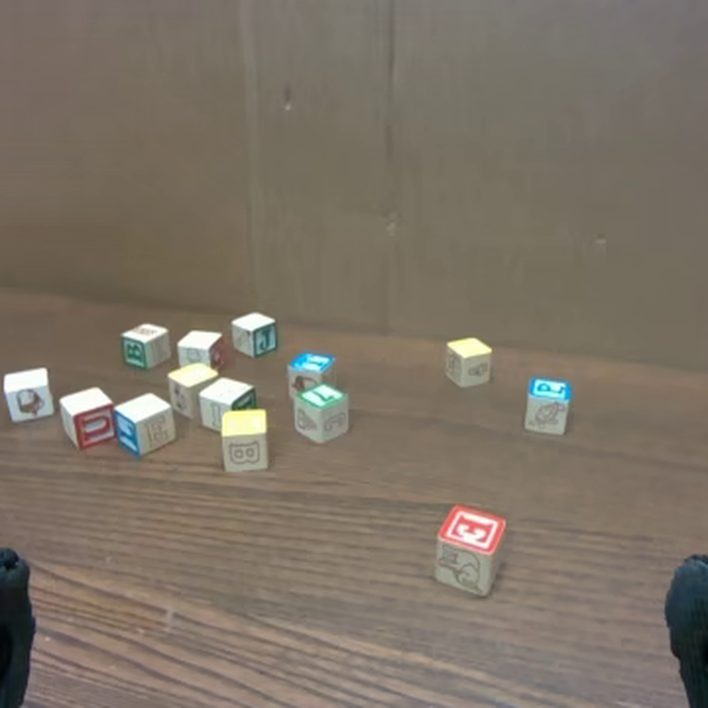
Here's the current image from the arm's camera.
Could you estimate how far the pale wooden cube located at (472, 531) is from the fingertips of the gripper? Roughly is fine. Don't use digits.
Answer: two hundred fifty-four millimetres
